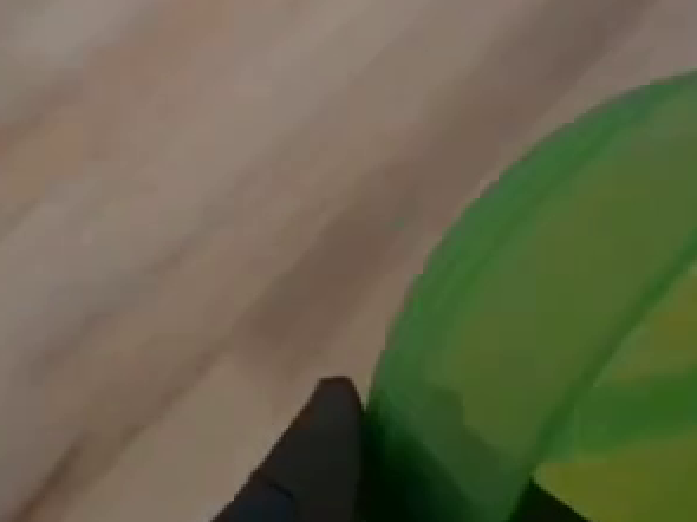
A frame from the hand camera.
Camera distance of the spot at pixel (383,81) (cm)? It's about 26.7 cm away.
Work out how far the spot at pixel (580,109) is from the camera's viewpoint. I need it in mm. Looks like 289 mm.
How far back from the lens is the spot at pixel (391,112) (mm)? That's 266 mm.
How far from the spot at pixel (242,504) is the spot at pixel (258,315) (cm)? My estimate is 16.9 cm.
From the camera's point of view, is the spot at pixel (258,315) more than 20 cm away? yes
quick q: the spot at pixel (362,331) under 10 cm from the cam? no
